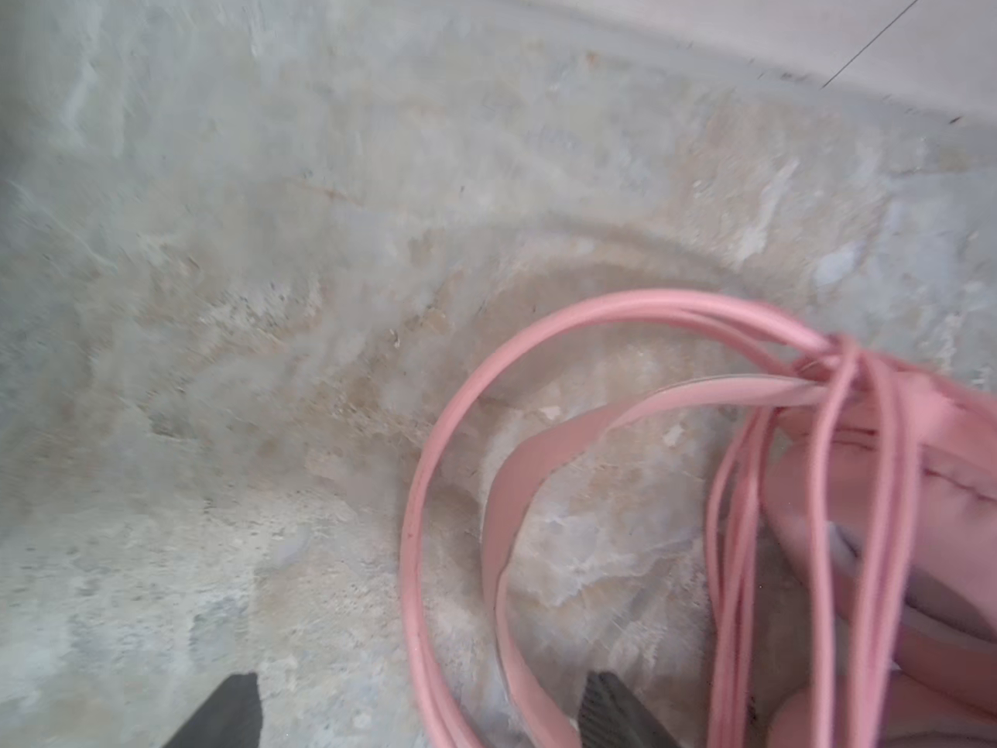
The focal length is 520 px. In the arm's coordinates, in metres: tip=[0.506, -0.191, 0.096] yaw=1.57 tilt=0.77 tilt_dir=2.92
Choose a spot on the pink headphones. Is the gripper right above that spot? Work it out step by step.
Pink headphones: at (995, 550)
Going straight down, the gripper lands at: (363, 637)
Error right in the image ≈ 0.147 m
Error up in the image ≈ 0.024 m
Image right, in the arm's axes = (cos(yaw), sin(yaw)) = (cos(1.57), sin(1.57)) = (0.001, 1.000)
Image up, in the arm's axes = (-sin(yaw), cos(yaw)) = (-1.000, 0.001)
Move = error right × image right + error up × image up = 0.147 × (0.001, 1.000) + 0.024 × (-1.000, 0.001) = (-0.024, 0.147) m
New position = tip + move = (0.506, -0.191) + (-0.024, 0.147) = (0.482, -0.044) m
Distance to move = √((-0.024)² + 0.147²) = 0.149 m
Lined up (within 0.02 m)? 0.149 ≥ 0.02, so no
